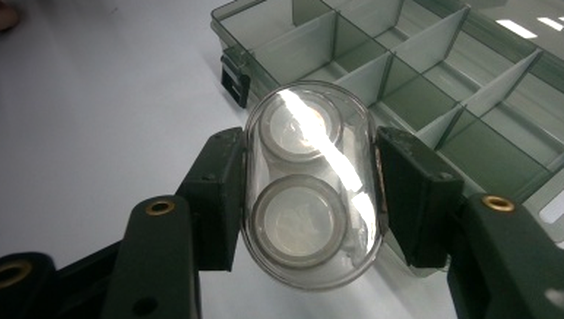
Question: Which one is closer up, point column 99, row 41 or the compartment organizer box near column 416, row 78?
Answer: the compartment organizer box near column 416, row 78

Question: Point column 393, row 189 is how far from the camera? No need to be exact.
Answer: around 9 centimeters

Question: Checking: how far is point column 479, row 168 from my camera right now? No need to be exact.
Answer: around 17 centimeters

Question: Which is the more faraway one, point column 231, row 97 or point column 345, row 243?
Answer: point column 231, row 97

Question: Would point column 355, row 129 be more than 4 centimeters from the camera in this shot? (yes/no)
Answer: yes

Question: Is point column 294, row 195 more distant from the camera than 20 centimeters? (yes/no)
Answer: no

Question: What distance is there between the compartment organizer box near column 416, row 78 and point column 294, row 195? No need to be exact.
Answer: around 12 centimeters

